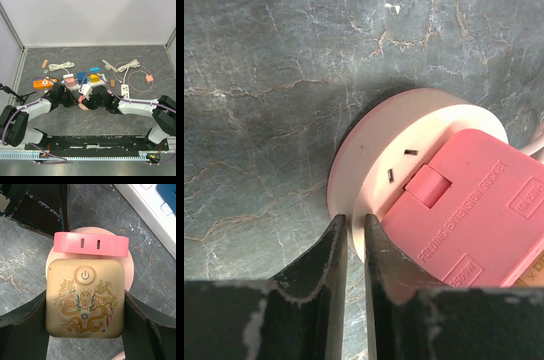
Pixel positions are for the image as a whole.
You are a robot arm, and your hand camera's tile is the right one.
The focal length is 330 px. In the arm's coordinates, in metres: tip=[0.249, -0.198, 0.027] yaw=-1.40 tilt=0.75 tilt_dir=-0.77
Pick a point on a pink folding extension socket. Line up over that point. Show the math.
Pink folding extension socket: at (477, 202)
Going straight down, the gripper lands at: (324, 200)
Gap right in the image ≈ 0.035 m
Gap up in the image ≈ 0.015 m
Image right, in the arm's axes = (cos(yaw), sin(yaw)) = (cos(-1.40), sin(-1.40)) = (0.170, -0.985)
Image up, in the arm's axes = (-sin(yaw), cos(yaw)) = (0.985, 0.170)
Move = gap right · image right + gap up · image up = 0.035 · (0.170, -0.985) + 0.015 · (0.985, 0.170) = (0.021, -0.032) m
Goal = tip + move = (0.249, -0.198) + (0.021, -0.032) = (0.270, -0.230) m
Distance to move = √(0.021² + (-0.032)²) = 0.038 m
Lined up already (within 0.02 m)? 0.038 ≥ 0.02, so no
